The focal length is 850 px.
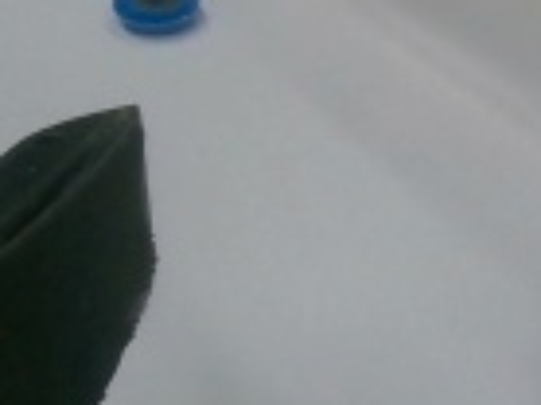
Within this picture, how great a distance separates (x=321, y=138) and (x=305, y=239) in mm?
43

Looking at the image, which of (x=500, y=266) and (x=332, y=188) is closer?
(x=500, y=266)

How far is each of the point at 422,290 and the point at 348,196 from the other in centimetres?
3.9

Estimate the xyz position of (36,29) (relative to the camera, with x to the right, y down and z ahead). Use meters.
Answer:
(-0.078, -0.060, 0.301)

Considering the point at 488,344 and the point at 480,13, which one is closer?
the point at 488,344

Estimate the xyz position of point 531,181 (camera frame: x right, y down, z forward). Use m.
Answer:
(0.076, -0.006, 0.240)

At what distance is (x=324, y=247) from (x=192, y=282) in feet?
0.112

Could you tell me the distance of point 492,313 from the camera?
0.668 feet

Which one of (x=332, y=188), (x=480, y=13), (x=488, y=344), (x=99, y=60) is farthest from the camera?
(x=480, y=13)

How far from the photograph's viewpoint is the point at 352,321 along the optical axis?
204 millimetres

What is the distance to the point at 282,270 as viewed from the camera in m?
0.216

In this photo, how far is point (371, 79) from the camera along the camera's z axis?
27.9 centimetres

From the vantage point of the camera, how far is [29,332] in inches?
3.06

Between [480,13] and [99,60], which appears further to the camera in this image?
[480,13]

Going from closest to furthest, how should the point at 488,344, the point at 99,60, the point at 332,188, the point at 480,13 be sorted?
the point at 488,344 < the point at 332,188 < the point at 99,60 < the point at 480,13

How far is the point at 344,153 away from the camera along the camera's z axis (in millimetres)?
250

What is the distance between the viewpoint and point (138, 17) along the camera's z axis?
0.297 metres

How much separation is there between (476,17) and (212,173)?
13.1 cm

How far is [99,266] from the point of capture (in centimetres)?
8.8

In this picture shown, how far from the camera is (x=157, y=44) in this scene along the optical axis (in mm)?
294

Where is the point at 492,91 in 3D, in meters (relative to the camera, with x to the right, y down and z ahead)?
(0.074, -0.037, 0.274)

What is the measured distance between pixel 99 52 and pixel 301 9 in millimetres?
74

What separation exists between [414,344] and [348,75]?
0.112 metres
